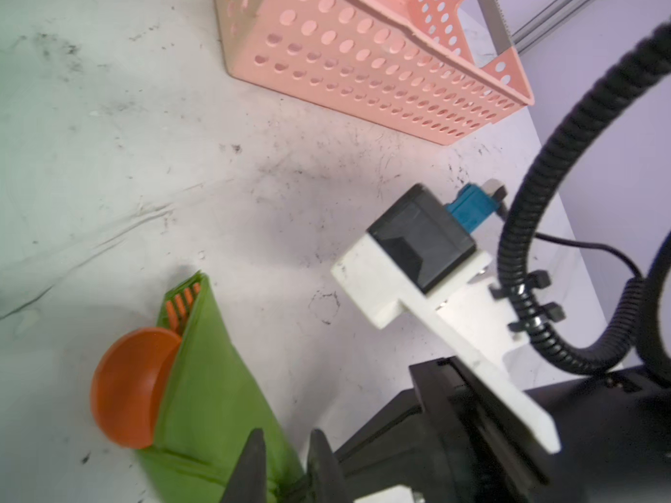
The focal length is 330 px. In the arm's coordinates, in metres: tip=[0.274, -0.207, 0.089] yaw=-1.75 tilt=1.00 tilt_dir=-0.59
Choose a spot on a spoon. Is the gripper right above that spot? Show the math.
Spoon: at (129, 389)
Going straight down, the gripper lands at: (215, 442)
Error right in the image ≈ -0.037 m
Error up in the image ≈ 0.019 m
Image right, in the arm's axes = (cos(yaw), sin(yaw)) = (cos(-1.75), sin(-1.75)) = (-0.178, -0.984)
Image up, in the arm's axes = (-sin(yaw), cos(yaw)) = (0.984, -0.178)
Move = error right × image right + error up × image up = -0.037 × (-0.178, -0.984) + 0.019 × (0.984, -0.178) = (0.025, 0.033) m
Goal = tip + move = (0.274, -0.207) + (0.025, 0.033) = (0.299, -0.174) m
Distance to move = √(0.025² + 0.033²) = 0.041 m
Lined up (within 0.02 m)? 0.041 ≥ 0.02, so no
